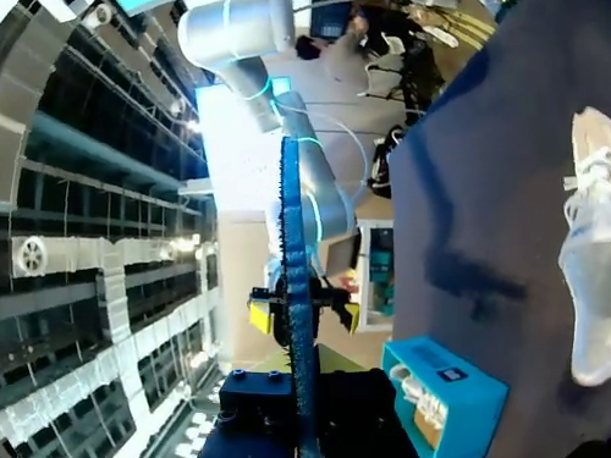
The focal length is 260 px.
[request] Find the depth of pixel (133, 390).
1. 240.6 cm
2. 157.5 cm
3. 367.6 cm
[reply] 3
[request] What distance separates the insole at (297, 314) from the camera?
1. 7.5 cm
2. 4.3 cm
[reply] 1
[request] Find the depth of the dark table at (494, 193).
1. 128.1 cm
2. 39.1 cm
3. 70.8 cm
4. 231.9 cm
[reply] 2
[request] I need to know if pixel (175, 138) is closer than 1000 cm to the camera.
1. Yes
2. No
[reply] 1
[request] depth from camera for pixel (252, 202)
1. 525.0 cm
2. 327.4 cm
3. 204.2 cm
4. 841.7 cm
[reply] 3
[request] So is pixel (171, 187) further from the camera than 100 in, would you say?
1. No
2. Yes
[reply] 2
